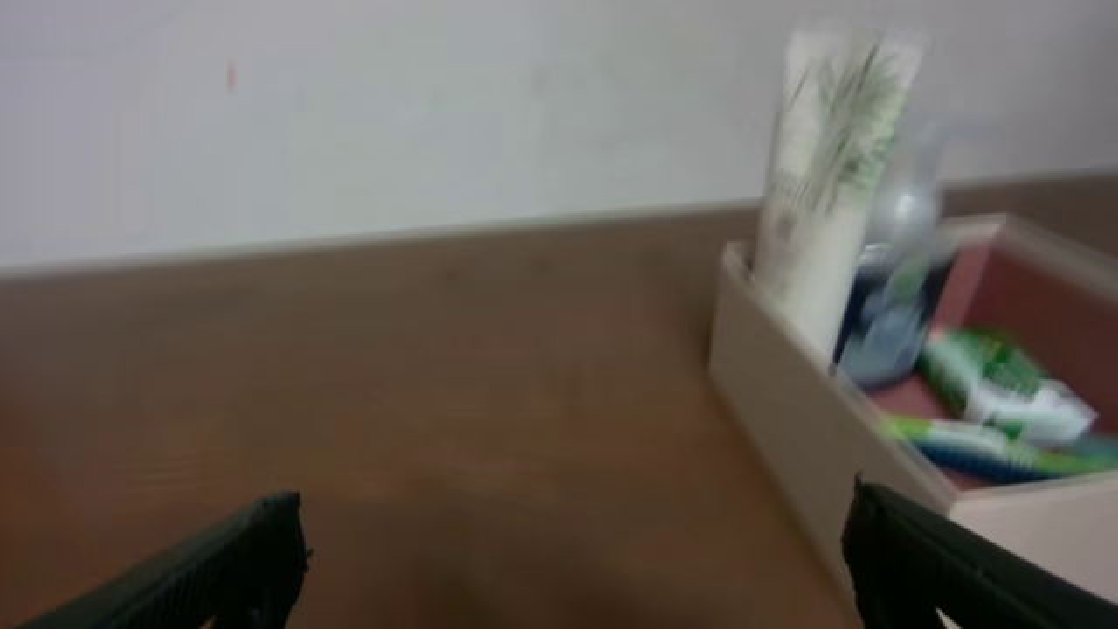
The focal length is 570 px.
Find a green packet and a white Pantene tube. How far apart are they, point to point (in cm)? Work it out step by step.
Green packet: pixel (996, 390), depth ≈ 31.0 cm
White Pantene tube: pixel (848, 70), depth ≈ 23.8 cm
Gap across the image ≈ 18.7 cm
Depth gap = 31.0 - 23.8 = 7.2 cm
Straight-line distance = √(gap across the image² + depth gap²) = √(18.7² + 7.2²) = 20.0 cm
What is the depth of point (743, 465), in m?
0.32
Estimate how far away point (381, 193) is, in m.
0.57
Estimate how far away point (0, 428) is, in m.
0.36
